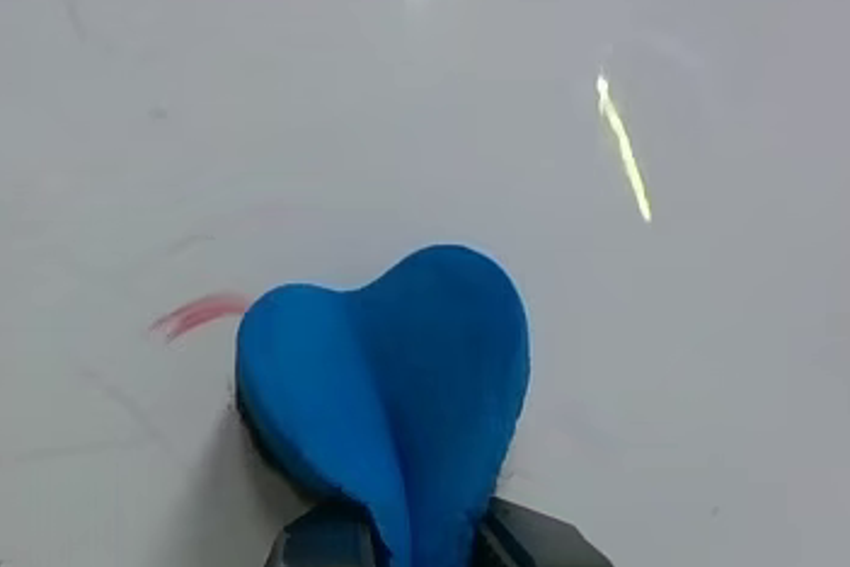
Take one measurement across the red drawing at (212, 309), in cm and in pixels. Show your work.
True span ≈ 1.3 cm
Opposite edges: (154, 331), (251, 295)
Span in the image = √((251 − 154)² + (331 − 295)²) = 103 px
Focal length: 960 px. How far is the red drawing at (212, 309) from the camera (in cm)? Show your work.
Depth = focal length × true span ÷ span in the image = 960 × 1.3 ÷ 103 = 12.1 cm
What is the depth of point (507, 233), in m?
0.124
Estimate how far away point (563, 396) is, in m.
0.123
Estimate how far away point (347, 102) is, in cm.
12.4
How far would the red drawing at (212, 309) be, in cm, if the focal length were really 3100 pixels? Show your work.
Depth = focal length × true span ÷ span in the image = 3100 × 1.3 ÷ 103 = 39.1 cm
